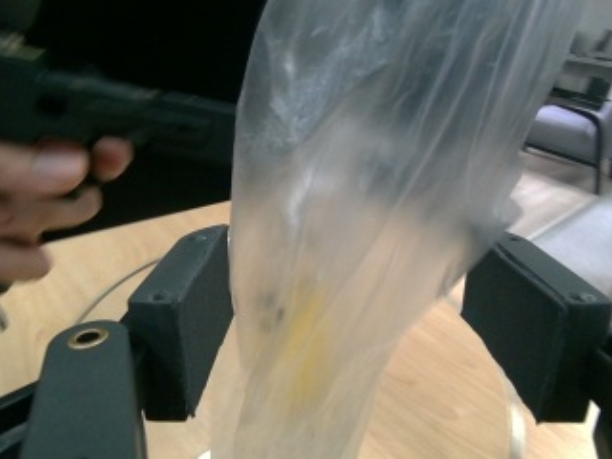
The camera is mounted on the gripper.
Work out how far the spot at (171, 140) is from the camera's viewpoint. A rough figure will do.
17 cm
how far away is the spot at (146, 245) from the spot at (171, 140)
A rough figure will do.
35 cm
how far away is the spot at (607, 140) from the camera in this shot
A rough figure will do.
274 cm
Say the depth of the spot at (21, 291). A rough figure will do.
40 cm
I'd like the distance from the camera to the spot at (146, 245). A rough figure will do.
49 cm
